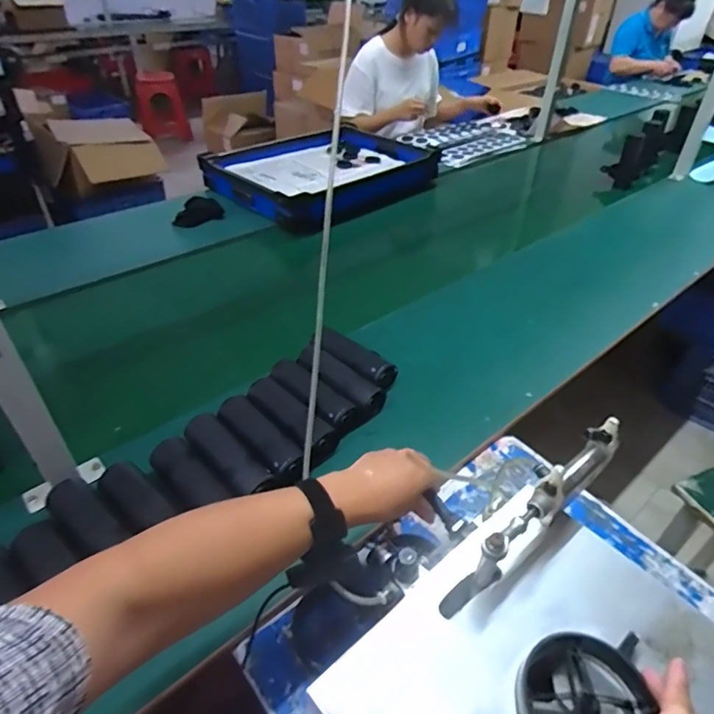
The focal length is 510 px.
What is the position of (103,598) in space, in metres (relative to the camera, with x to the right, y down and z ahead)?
(-0.178, 0.169, 0.357)

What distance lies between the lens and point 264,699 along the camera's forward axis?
524mm

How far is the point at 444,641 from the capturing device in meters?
0.429

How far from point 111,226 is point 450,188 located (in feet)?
3.606

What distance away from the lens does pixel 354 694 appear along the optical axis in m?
0.405

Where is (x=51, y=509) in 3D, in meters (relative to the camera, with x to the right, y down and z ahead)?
(-0.385, 0.193, 0.642)

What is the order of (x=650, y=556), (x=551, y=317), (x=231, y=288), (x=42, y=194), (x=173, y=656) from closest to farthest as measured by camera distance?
(x=173, y=656), (x=650, y=556), (x=551, y=317), (x=231, y=288), (x=42, y=194)

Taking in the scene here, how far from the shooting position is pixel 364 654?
422mm

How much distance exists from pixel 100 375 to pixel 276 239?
0.560m

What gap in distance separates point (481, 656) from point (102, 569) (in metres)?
0.304

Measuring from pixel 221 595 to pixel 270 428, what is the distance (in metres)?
0.319

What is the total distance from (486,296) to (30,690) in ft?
3.149

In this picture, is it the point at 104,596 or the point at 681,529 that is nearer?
the point at 104,596

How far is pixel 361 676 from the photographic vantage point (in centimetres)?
41.4

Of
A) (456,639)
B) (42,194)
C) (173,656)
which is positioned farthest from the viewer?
(42,194)

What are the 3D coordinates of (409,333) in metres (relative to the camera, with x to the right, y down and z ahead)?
(0.103, -0.047, 0.992)

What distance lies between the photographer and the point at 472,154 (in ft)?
6.151

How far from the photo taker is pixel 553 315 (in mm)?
1044

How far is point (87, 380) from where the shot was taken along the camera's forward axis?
102.8 centimetres

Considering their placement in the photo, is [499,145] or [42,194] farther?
[42,194]

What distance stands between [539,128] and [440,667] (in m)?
2.117

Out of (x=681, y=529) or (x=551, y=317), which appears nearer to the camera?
(x=681, y=529)

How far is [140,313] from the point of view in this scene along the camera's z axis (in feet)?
4.191
